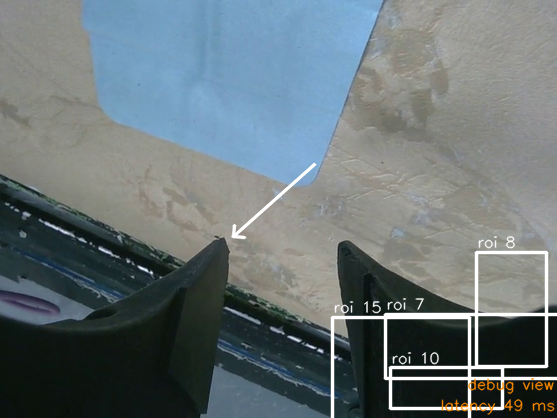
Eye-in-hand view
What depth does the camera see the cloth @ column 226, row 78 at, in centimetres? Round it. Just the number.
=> 17
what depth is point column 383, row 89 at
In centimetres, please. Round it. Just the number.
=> 16
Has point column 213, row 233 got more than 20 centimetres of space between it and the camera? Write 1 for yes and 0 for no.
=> 1
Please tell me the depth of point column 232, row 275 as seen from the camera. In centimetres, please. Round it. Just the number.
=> 27
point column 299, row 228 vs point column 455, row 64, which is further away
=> point column 299, row 228
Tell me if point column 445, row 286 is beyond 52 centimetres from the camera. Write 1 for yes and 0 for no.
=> 0
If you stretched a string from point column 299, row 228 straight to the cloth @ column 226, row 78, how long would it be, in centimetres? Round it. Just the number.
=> 10
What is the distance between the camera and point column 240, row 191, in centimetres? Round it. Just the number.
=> 22
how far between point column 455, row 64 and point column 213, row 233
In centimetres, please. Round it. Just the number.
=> 18
